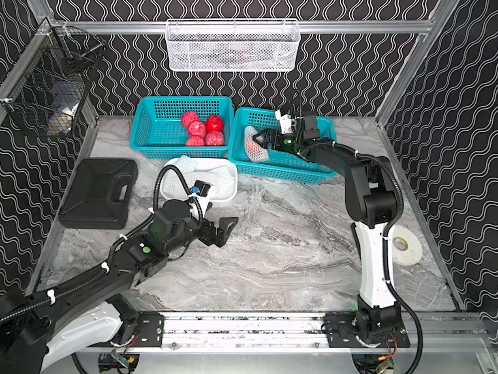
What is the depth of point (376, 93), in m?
1.172
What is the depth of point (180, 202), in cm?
64.5
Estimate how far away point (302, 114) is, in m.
0.872
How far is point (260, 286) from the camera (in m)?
0.834
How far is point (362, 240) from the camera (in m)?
0.658
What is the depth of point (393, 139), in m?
1.197
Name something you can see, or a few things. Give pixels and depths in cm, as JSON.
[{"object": "netted apple", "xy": [188, 118], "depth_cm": 113.7}]
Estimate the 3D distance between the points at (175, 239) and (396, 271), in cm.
64.6
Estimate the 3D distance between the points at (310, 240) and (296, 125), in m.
0.350
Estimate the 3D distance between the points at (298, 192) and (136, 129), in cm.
59.9
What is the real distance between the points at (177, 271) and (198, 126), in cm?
49.9
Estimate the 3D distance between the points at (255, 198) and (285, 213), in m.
0.107
